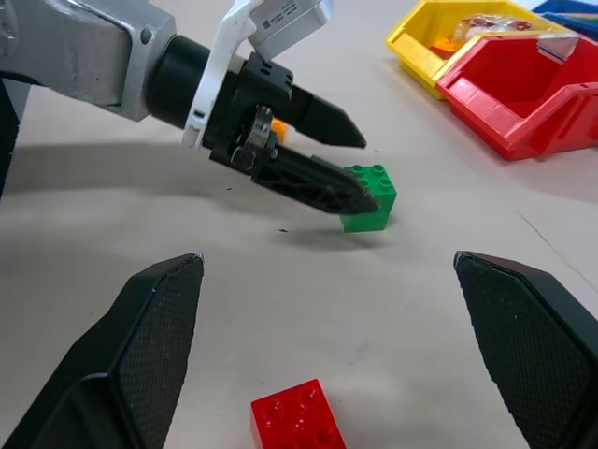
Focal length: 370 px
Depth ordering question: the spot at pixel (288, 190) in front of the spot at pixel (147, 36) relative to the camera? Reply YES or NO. NO.
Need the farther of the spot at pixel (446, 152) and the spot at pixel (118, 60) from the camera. The spot at pixel (446, 152).
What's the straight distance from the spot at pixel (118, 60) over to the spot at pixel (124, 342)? 17.2 centimetres.
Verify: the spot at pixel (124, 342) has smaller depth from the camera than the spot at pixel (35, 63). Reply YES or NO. YES.
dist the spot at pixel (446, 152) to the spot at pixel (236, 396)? 28.7 centimetres.
